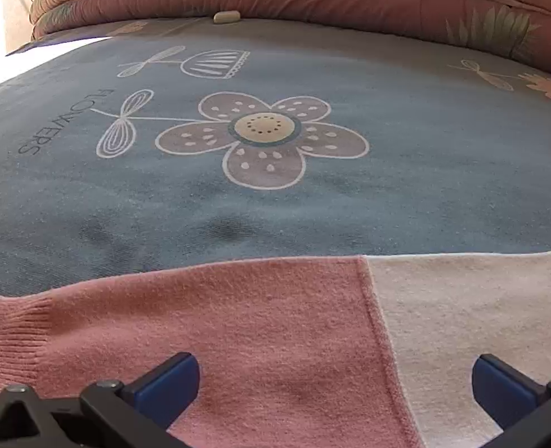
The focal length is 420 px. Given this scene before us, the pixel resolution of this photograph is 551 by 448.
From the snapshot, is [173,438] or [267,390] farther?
[267,390]

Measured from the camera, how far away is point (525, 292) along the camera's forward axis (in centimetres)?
19.8

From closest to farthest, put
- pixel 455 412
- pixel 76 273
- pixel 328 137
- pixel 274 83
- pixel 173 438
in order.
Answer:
1. pixel 173 438
2. pixel 455 412
3. pixel 76 273
4. pixel 328 137
5. pixel 274 83

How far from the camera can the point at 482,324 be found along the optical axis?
7.20 inches

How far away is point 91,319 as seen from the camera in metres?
0.20

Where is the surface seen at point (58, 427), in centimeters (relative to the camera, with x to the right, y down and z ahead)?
(-4.6, 4.0, 7.0)

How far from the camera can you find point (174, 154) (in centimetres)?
32.6

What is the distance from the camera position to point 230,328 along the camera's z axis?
0.623ft

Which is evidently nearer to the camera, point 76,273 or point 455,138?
point 76,273

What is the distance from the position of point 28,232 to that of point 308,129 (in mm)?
238

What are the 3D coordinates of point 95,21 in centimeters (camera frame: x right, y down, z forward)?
(-42.6, -46.7, 82.5)

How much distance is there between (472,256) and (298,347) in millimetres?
116

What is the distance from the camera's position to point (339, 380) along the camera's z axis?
165 mm

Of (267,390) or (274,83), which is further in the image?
(274,83)

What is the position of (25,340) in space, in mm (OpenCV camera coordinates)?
(-132, 56, 184)

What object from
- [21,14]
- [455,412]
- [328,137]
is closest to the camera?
[455,412]

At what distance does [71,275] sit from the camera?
0.22 meters

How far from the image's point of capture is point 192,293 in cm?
20.7

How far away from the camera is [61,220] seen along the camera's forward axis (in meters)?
0.26

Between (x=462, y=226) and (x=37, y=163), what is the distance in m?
0.34

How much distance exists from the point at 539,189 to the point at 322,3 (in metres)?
0.55

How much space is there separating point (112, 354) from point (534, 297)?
0.22m

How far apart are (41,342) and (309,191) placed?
0.19 metres
